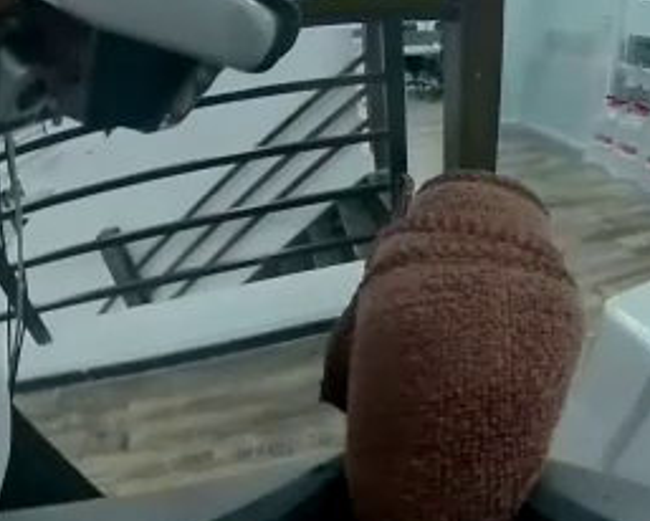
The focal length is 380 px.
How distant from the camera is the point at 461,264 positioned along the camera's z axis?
0.243 ft

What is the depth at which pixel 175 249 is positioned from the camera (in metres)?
2.705

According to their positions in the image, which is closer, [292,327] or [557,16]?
[292,327]

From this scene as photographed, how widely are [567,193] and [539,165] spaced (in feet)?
1.756

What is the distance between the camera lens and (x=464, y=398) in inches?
2.53

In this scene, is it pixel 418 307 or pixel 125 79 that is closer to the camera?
pixel 418 307

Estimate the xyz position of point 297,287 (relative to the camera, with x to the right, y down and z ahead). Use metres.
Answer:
(-0.111, 0.105, 1.531)

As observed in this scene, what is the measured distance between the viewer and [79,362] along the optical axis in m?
1.389

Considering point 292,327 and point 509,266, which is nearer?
point 509,266

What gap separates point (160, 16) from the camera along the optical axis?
12.3 cm

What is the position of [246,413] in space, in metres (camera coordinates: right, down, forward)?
(-0.250, 0.465, 1.149)

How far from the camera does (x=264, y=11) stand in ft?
0.412

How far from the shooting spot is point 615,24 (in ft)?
6.675

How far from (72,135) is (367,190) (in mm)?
973

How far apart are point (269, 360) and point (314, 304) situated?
26.0 centimetres

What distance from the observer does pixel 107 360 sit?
1.382 m

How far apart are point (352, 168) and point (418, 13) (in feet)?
5.365

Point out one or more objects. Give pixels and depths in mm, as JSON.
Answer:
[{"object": "rust-brown cloth", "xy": [451, 342], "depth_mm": 67}]
